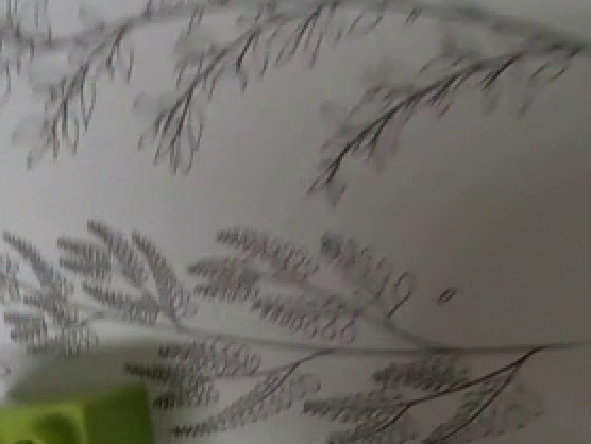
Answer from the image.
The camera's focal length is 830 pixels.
The camera sees pixel <81, 198> at a depth of 5.9 inches.
The estimated depth of the table seen at <498, 306> from the camera is 4.8 inches.
The range from the camera to pixel <28, 379> is 6.0 inches.
A string stretched from pixel <28, 379> to the table seen at <498, 306> would measure 3.4 inches.
The direct distance between pixel <579, 379> and pixel <107, 430> works out to 2.9 inches.
The depth of pixel <64, 436> is 5.0 inches.
Pixel <43, 15> sits 6.0 inches from the camera.
